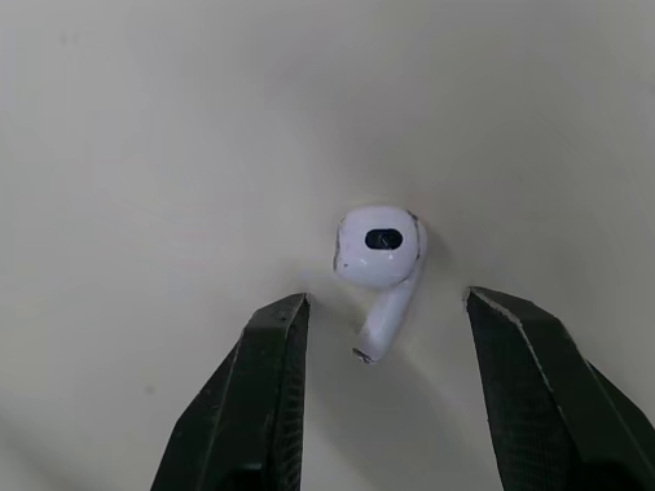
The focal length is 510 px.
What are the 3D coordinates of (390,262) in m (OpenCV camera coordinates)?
(0.012, 0.003, 0.091)

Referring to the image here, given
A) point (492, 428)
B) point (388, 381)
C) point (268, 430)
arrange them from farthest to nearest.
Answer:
1. point (388, 381)
2. point (492, 428)
3. point (268, 430)

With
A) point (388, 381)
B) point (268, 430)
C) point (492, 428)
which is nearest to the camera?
point (268, 430)

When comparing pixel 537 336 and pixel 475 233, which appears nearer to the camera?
pixel 537 336

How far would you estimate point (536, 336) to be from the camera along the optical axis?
0.071 metres

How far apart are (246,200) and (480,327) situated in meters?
0.051

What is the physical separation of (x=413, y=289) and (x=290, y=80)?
46 millimetres

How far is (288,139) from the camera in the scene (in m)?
0.097

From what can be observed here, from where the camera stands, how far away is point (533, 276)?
0.100 meters

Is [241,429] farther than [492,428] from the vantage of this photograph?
No

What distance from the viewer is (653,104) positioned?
9.3 cm

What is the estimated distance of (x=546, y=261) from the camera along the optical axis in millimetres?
99

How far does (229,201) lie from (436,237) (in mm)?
42

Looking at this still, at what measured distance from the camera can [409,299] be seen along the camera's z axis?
0.099m

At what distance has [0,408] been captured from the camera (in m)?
0.114

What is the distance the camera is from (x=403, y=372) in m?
0.107

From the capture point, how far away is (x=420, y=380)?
4.20 inches

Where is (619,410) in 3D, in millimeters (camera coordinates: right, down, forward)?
(37, 21, 62)

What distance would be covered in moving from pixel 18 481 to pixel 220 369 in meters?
0.079

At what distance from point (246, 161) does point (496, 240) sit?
5.2 centimetres

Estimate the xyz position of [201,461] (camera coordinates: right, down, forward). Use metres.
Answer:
(-0.015, 0.026, 0.061)

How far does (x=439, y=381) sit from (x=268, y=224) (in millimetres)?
49

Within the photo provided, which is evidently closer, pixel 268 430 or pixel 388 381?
pixel 268 430
